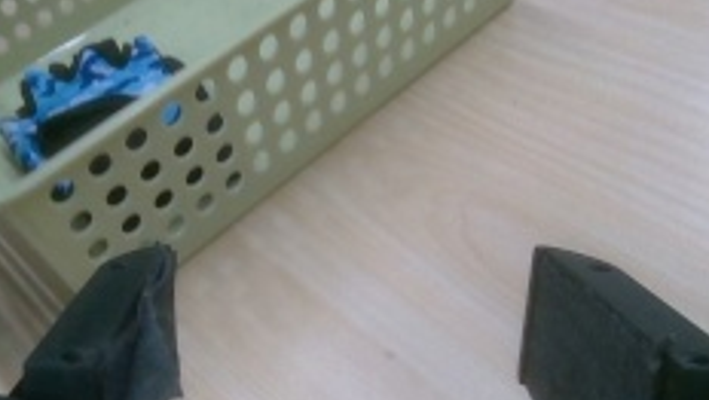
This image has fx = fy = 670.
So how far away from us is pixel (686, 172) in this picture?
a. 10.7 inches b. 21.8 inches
a. 10.7 inches
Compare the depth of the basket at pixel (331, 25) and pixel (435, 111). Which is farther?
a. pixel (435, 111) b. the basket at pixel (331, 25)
a. pixel (435, 111)
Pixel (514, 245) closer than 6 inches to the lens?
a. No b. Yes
a. No
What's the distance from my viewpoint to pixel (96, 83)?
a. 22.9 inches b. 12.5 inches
b. 12.5 inches
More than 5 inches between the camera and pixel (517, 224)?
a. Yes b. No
a. Yes
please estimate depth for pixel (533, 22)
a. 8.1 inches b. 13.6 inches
b. 13.6 inches
